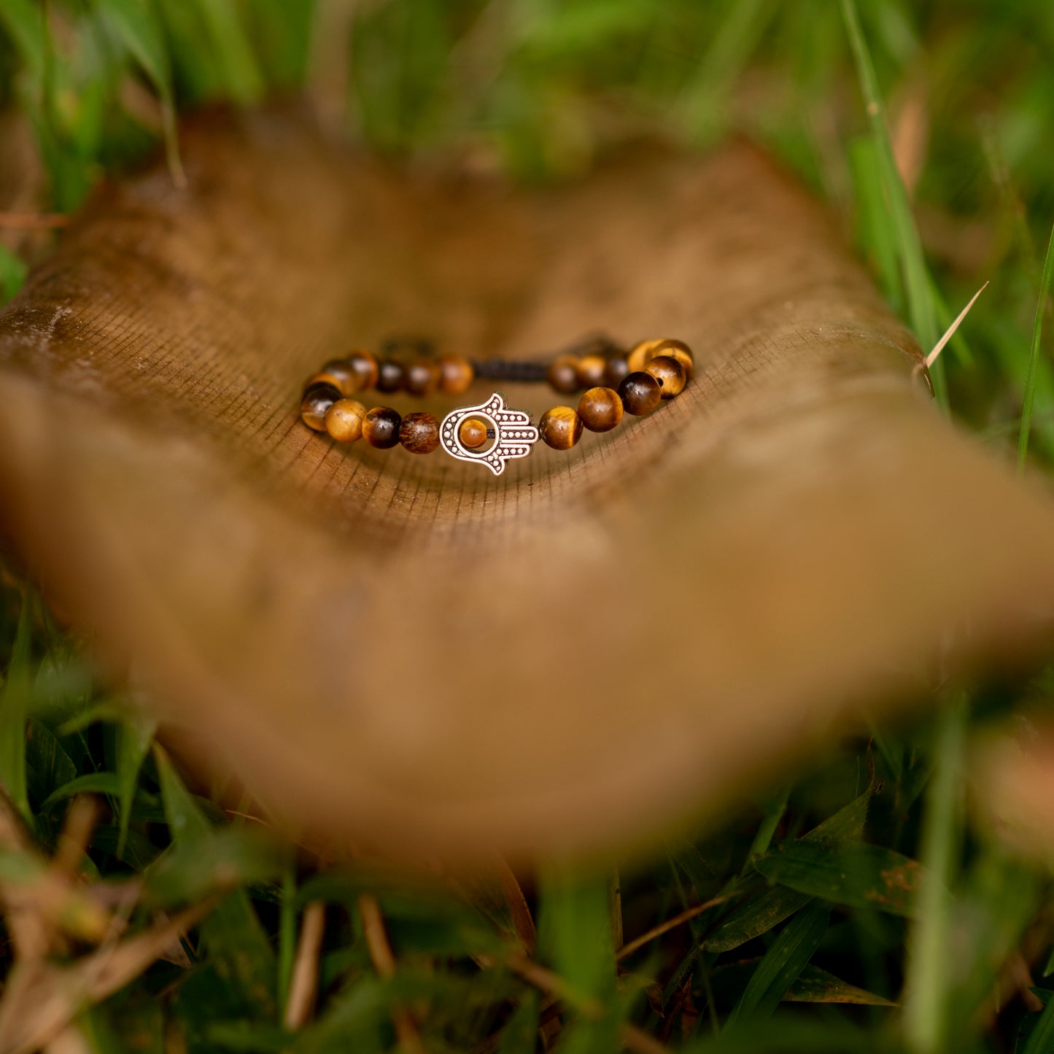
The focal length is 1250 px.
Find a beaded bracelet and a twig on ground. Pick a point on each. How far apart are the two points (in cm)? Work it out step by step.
Beaded bracelet: pixel (493, 416), depth ≈ 22.3 cm
Twig on ground: pixel (305, 966), depth ≈ 19.2 cm
Gap across the image ≈ 9.2 cm
Depth gap = 22.3 - 19.2 = 3.1 cm
Distance = sqrt(gap across the image^2 + depth gap^2) = sqrt(9.2^2 + 3.1^2) = 9.7 cm
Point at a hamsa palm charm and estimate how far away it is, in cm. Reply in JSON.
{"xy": [497, 423], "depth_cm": 22.2}
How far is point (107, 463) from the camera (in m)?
0.176
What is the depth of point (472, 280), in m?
0.260
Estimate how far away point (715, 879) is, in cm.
21.1
